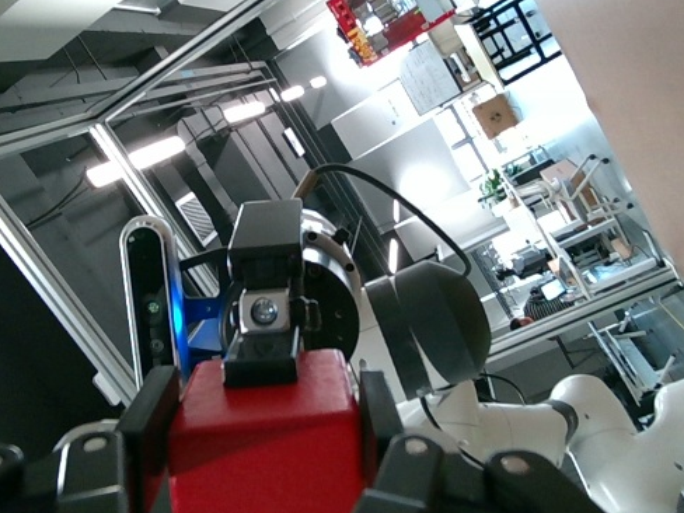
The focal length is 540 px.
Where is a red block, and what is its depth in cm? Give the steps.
Position in the image: (264, 457)
Edges: (170, 451), (359, 439)
Span in pixels = √((359 − 170)² + (451 − 439)²) = 189 px
Actual span ≈ 4.6 cm
Distance = focal length × actual span ÷ span in pixels = 540 × 4.6 ÷ 189 = 13.1 cm
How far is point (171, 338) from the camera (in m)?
0.232
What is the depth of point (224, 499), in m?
0.134
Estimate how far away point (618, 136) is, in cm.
129.5
